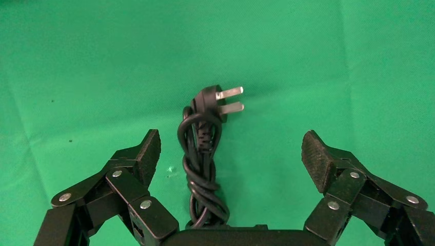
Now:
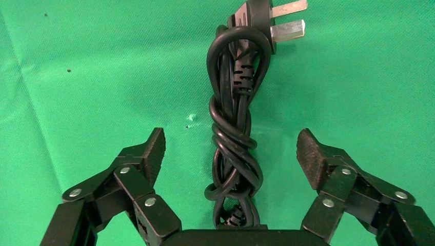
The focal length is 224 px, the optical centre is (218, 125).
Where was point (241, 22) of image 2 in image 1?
[199, 105]
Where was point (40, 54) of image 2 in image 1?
[47, 129]
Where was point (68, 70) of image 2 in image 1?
[70, 141]
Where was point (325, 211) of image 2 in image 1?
on the gripper
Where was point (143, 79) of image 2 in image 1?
[131, 143]
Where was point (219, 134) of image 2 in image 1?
[191, 182]
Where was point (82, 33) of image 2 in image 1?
[81, 113]
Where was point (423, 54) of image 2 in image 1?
[327, 112]
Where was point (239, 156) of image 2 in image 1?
[208, 198]
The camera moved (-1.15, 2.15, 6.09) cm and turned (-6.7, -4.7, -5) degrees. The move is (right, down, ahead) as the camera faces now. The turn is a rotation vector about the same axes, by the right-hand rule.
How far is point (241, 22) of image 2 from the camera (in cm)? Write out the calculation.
Same point in image 1: (199, 105)
Lens distortion: small
Corrected for the turn = (199, 105) rotated by (6.7, 4.7, 5) degrees = (220, 78)
Parallax in y = 78 - 22 = 56 px
Pixels from centre = 78 - 125 = -47 px
Depth = (focal length * move down - pixels from centre * move ahead) / parallax = (224 * 2.15 - (-47) * 6.09) / 56 = (481.6 - (-286.23)) / 56 = 767.83 / 56 = 13.7 cm
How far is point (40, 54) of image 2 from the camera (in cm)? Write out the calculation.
Same point in image 1: (47, 129)
Lens distortion: small
Corrected for the turn = (47, 129) rotated by (6.7, 4.7, 5) degrees = (75, 90)
Parallax in y = 90 - 54 = 36 px
Pixels from centre = 90 - 125 = -35 px
Depth = (focal length * move down - pixels from centre * move ahead) / parallax = (224 * 2.15 - (-35) * 6.09) / 36 = (481.6 - (-213.15)) / 36 = 694.75 / 36 = 19.3 cm
